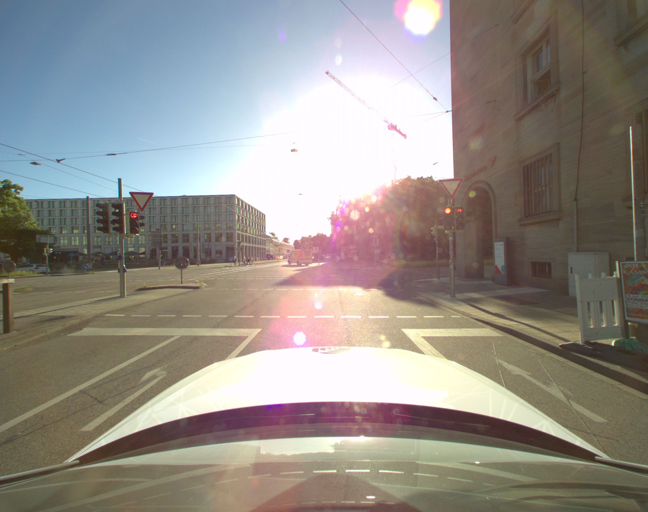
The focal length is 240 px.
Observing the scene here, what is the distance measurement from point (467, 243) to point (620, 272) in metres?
10.5

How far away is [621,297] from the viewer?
3632 millimetres

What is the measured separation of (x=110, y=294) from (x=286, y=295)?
25.6ft

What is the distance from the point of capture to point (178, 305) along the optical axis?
7.82 meters

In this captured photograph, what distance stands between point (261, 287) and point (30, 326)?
7.60 metres

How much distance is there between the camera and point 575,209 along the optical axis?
732 centimetres

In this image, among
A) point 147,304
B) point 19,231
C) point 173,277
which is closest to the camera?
point 147,304

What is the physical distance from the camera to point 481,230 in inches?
540

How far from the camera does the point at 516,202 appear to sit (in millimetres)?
9640

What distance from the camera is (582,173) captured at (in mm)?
7132

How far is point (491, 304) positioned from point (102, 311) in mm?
11178

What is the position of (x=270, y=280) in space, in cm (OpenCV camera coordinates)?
(-370, 163, 1550)

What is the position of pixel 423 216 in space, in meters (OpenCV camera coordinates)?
(16.54, -6.61, 42.22)

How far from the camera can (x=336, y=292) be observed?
10.2m

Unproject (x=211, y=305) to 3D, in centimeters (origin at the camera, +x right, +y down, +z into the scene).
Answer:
(-374, 160, 776)

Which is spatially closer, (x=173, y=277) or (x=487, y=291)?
(x=487, y=291)

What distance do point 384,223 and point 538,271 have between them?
3438 centimetres

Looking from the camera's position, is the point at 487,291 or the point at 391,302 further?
the point at 487,291

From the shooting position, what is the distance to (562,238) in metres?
7.78

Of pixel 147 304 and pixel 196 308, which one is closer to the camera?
pixel 196 308

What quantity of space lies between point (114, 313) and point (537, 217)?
13758 mm

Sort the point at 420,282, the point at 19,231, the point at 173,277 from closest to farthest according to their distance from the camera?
the point at 420,282
the point at 173,277
the point at 19,231

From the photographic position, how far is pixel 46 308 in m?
7.52
